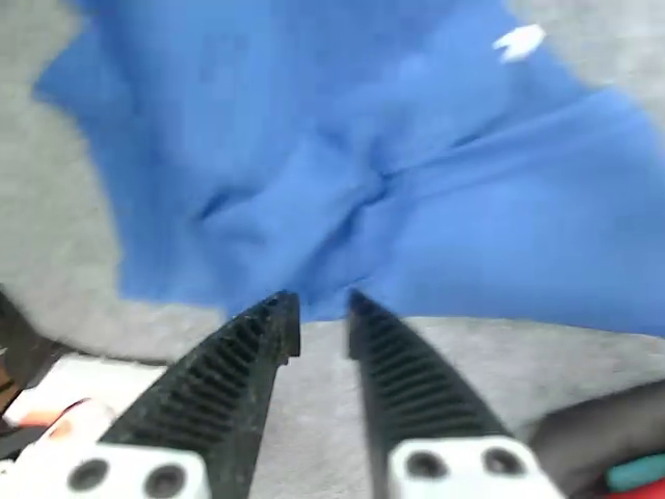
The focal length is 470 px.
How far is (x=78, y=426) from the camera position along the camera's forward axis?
0.23 metres

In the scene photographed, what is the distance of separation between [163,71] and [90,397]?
161 mm

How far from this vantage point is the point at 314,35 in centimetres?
16.0

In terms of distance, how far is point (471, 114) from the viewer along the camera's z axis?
6.68 inches

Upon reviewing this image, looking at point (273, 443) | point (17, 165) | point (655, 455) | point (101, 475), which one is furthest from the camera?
point (273, 443)

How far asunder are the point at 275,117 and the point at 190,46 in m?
0.04

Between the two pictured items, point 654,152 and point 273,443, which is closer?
point 654,152

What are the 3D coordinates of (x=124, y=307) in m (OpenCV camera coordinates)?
(-0.093, 0.029, 0.217)

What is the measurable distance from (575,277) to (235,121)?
152 mm

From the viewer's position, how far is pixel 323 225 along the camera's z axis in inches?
7.58

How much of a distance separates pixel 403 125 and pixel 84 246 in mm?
142

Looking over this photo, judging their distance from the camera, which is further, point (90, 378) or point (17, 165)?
point (90, 378)

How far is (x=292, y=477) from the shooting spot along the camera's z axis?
0.27 metres

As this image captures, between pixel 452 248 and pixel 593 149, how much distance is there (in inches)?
2.47

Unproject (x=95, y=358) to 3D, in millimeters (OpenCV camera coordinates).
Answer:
(-114, 56, 234)

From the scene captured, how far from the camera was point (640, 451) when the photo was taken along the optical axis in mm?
217

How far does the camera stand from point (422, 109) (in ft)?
0.56

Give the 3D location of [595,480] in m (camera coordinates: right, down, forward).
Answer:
(0.125, 0.110, 0.218)

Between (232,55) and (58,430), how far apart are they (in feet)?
0.64

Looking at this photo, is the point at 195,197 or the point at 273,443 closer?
the point at 195,197

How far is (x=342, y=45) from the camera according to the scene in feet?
0.53

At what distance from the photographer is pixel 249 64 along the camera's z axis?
165 millimetres

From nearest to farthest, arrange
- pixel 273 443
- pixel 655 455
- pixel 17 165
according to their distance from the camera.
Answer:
1. pixel 17 165
2. pixel 655 455
3. pixel 273 443
